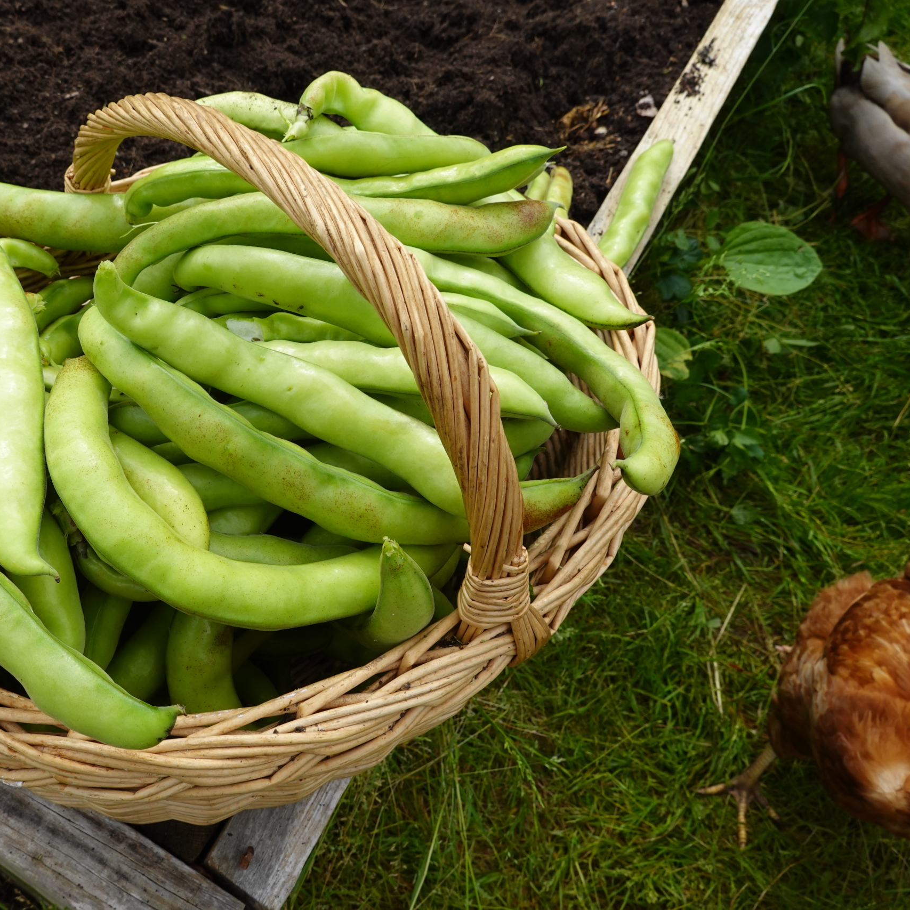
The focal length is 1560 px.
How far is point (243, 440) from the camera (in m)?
0.689
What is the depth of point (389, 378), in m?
0.706
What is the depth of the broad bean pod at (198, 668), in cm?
70.7
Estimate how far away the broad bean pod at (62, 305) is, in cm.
80.8
